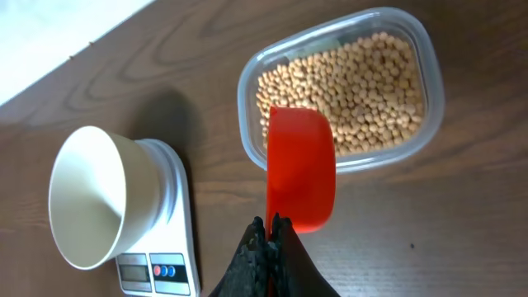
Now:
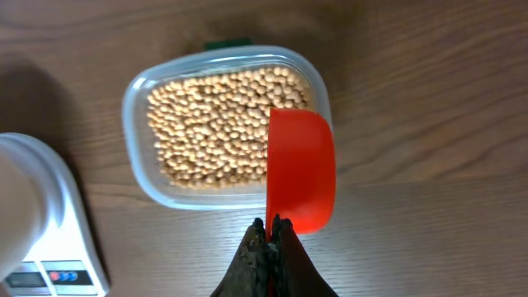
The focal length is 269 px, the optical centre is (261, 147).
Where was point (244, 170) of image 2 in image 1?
[344, 138]
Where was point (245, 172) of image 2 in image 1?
[345, 140]
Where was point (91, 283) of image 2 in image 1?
[186, 280]
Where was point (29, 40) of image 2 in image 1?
[174, 71]
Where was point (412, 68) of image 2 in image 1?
out of view
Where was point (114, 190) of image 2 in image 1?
[217, 188]
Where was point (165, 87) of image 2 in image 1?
[272, 72]
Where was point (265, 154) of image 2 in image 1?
[366, 118]
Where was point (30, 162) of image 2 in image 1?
[159, 156]
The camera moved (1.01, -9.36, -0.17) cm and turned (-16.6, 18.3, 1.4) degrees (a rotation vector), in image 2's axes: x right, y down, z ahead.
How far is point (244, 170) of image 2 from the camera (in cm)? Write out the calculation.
In image 1: (344, 138)
Lens distortion: small
Without the rotation = (344, 138) rotated by (16.6, -18.3, -1.4) degrees = (256, 58)
Disparity in y = 58 − 170 = -112 px
Pixels from centre = 58 − 147 = -89 px
Depth = (focal length × move down − pixels from centre × move ahead) ÷ disparity = (269 × (-9.36) − (-89) × (-0.17)) ÷ (-112) = (-2517.84 − 15.13) ÷ (-112) = -2532.97 ÷ (-112) = 22.6 cm
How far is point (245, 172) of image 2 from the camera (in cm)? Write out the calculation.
In image 1: (345, 140)
Lens distortion: small
Without the rotation = (345, 140) rotated by (16.6, -18.3, -1.4) degrees = (257, 60)
Disparity in y = 60 − 172 = -112 px
Pixels from centre = 60 − 147 = -87 px
Depth = (focal length × move down − pixels from centre × move ahead) ÷ disparity = (269 × (-9.36) − (-87) × (-0.17)) ÷ (-112) = (-2517.84 − 14.79) ÷ (-112) = -2532.63 ÷ (-112) = 22.6 cm
